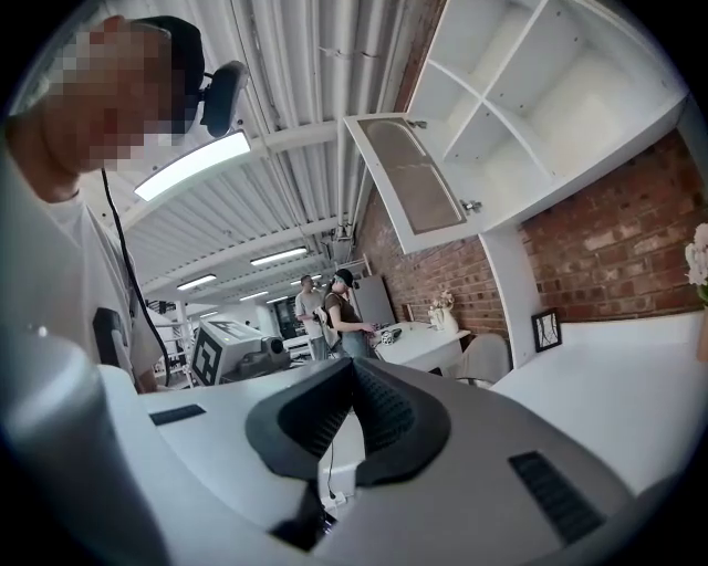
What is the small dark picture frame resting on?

It is on the white surface by the brick wall.

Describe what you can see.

A fisheye view past a dark ridged gripper shows a room with brick walls, an open white cabinet, white tables, a person close by on the left and other people in the background.

What distance separates the point at (299, 196) from the camera? Answer in cm.

240 cm.

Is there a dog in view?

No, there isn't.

How far off is the cabinet door located at (409, 178) from whoever took this picture? Answer in cm.

49 cm.

Pick the nearer of the point at (389, 304) and the point at (428, 364).

The point at (428, 364).

Is the point at (388, 252) further back in the scene than the point at (289, 294)? True or false?

False.

